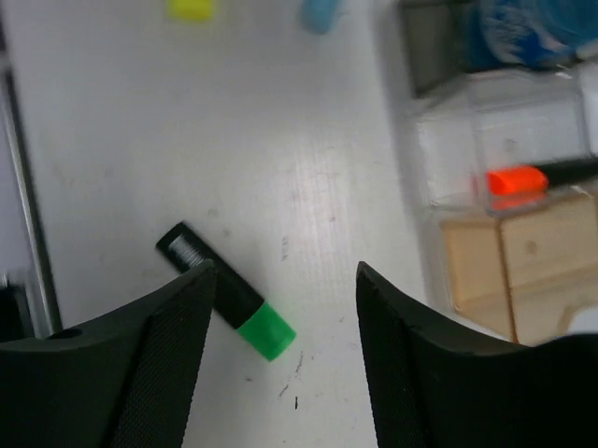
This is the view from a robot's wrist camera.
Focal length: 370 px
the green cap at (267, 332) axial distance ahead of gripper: 14 millimeters
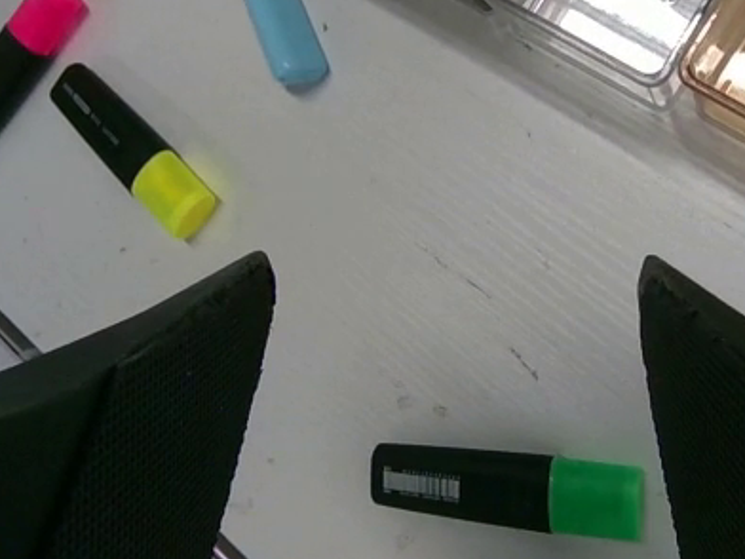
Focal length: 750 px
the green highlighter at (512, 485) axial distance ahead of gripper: 5 millimeters
